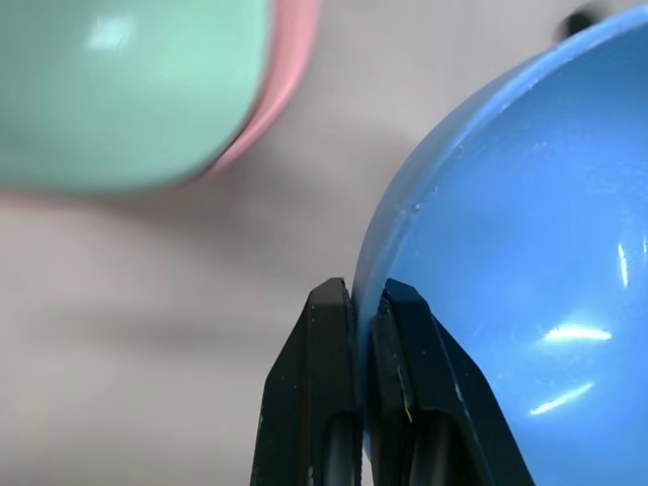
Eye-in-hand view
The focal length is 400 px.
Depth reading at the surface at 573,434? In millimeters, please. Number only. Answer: 136
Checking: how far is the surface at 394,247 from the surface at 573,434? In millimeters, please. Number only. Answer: 119
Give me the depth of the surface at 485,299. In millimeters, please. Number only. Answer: 125
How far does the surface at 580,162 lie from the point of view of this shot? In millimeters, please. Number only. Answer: 117
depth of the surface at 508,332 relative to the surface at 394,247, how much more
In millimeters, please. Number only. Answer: 60
